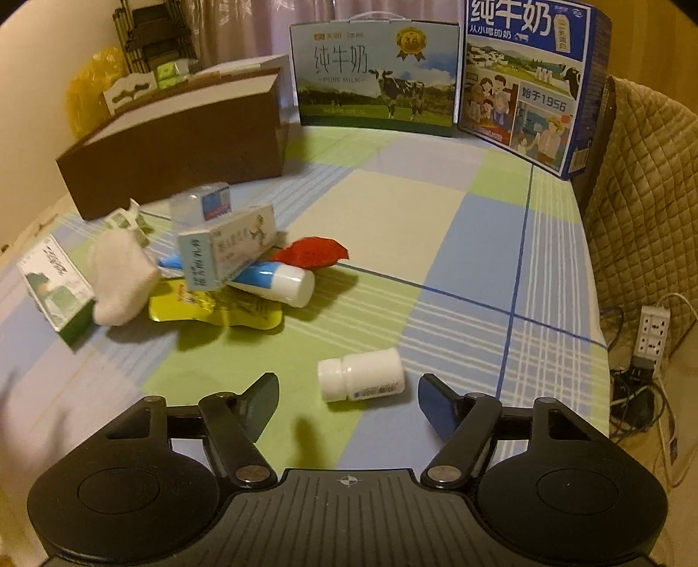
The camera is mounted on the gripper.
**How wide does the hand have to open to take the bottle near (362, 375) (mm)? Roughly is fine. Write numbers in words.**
twenty-seven millimetres

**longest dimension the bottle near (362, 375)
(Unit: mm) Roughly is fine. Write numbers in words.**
forty-eight millimetres

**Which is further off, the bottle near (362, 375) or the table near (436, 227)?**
the table

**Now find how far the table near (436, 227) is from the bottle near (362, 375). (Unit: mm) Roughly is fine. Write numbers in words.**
one hundred ninety-one millimetres

